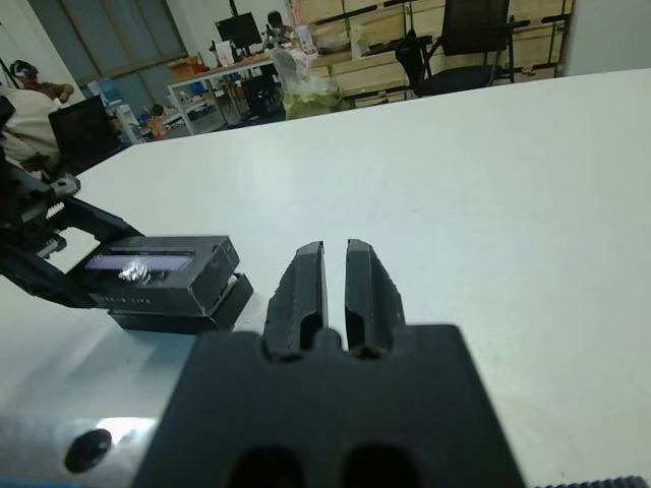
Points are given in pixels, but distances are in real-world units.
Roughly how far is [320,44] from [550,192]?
3.079 metres

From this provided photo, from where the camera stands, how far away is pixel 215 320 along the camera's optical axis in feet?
0.703

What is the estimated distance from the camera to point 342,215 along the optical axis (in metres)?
0.324

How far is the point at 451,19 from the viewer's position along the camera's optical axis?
197.0 cm

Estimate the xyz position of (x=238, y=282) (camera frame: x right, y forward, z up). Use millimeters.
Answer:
(-77, 238, -17)

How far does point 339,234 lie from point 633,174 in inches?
10.78

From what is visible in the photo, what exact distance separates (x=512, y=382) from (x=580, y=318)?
0.204 feet

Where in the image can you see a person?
[24,107]

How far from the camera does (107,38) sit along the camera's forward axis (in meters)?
3.541

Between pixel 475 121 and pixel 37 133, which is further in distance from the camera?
pixel 37 133

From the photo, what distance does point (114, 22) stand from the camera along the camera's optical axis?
11.670 feet

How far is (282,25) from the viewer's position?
321.3 centimetres

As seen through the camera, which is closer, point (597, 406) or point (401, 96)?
point (597, 406)

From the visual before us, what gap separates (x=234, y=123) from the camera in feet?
12.514

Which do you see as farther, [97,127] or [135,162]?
[97,127]

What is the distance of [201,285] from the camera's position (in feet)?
0.659

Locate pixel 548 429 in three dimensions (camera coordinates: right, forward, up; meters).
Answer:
(0.097, 0.136, -0.077)

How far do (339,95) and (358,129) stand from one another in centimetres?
223.0
